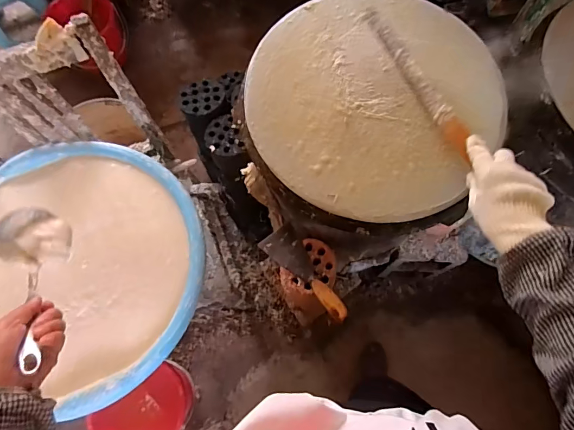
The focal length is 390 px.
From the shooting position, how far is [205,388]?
4.390 feet

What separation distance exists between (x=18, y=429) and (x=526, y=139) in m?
0.78

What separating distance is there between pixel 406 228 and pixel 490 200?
13.7 cm

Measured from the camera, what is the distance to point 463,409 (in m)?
1.31

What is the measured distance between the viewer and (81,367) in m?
0.74

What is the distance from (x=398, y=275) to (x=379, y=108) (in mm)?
963

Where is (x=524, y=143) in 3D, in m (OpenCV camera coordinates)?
(0.407, -0.122, 0.647)

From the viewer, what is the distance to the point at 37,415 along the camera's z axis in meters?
0.41

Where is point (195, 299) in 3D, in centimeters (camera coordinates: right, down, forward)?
(-17.3, 16.0, 75.6)

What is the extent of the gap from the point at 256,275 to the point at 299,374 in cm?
37.3

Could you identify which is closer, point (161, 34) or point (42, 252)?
point (42, 252)

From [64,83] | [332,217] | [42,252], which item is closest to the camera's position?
[332,217]

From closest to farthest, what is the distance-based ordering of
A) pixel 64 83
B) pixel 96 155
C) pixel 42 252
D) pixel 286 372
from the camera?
pixel 42 252
pixel 96 155
pixel 286 372
pixel 64 83

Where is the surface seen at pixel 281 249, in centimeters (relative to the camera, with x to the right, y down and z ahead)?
(-0.9, 6.2, 70.6)

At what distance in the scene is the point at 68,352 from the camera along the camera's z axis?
750mm

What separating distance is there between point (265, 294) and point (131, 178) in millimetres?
696

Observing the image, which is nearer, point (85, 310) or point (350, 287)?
point (85, 310)

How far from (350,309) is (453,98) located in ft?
3.11

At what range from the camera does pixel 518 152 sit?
0.66m

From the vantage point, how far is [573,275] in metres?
0.36

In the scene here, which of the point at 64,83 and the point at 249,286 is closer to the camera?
the point at 249,286

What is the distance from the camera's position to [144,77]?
1.82 metres

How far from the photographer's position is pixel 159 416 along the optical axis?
3.700 feet
